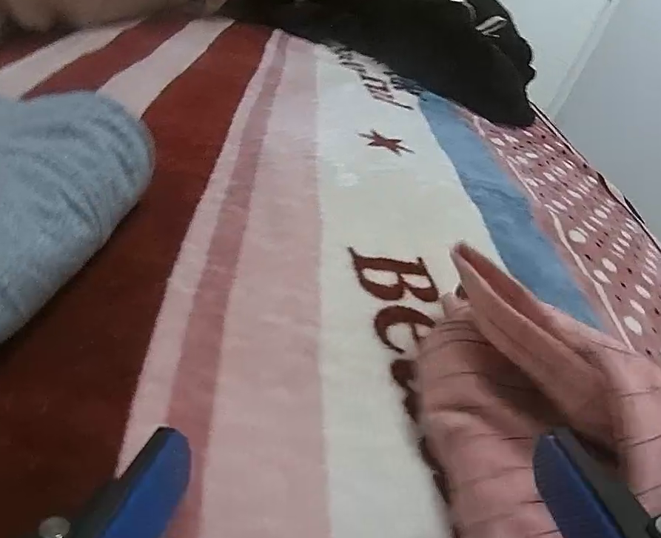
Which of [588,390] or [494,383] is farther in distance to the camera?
[494,383]

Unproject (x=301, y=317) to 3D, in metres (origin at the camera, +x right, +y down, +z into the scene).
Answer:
(-0.014, 0.023, 0.213)

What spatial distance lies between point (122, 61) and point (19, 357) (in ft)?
1.313

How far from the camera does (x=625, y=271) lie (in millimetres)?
396

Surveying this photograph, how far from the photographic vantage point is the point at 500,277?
187 mm

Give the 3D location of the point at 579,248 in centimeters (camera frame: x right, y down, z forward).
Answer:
(24.0, -2.3, 39.3)

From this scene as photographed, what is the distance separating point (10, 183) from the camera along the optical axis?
16.7 centimetres

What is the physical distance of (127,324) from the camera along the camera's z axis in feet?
0.578

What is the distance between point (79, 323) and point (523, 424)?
0.612 ft

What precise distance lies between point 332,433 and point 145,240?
0.438ft

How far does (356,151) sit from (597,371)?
28.5 cm

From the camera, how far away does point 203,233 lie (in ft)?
0.782

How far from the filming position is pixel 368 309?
0.761 ft

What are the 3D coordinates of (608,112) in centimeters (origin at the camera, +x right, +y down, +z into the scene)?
(148.8, -89.3, 204.1)

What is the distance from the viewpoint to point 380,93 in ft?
1.856

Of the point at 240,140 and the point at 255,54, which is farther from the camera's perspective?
the point at 255,54

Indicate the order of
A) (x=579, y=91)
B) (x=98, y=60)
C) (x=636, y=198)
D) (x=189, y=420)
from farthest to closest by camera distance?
1. (x=579, y=91)
2. (x=636, y=198)
3. (x=98, y=60)
4. (x=189, y=420)

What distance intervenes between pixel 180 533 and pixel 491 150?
0.563m

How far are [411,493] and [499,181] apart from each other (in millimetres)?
377

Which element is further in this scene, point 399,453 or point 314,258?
point 314,258

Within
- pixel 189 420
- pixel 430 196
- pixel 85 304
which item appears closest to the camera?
pixel 189 420

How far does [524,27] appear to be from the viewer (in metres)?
2.115

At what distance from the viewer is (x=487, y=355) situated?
18.5 cm
